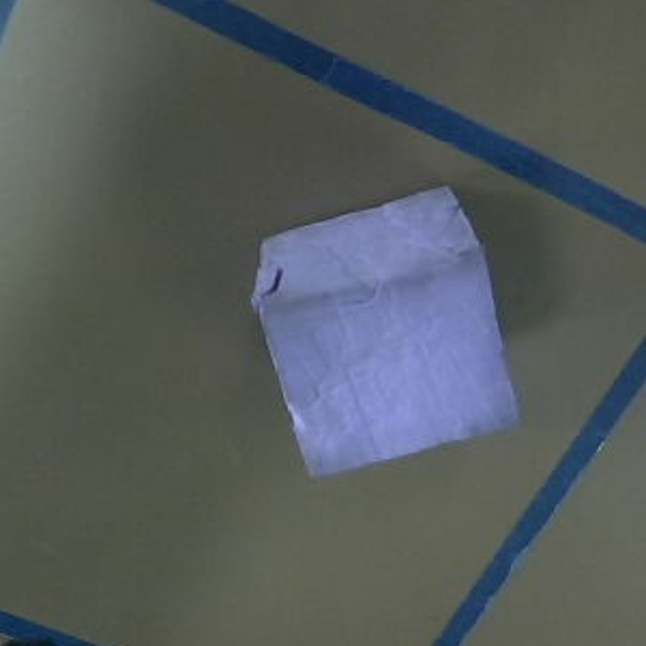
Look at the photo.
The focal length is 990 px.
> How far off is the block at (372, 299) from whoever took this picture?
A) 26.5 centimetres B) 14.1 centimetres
A) 26.5 centimetres
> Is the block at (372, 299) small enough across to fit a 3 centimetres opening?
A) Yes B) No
B) No
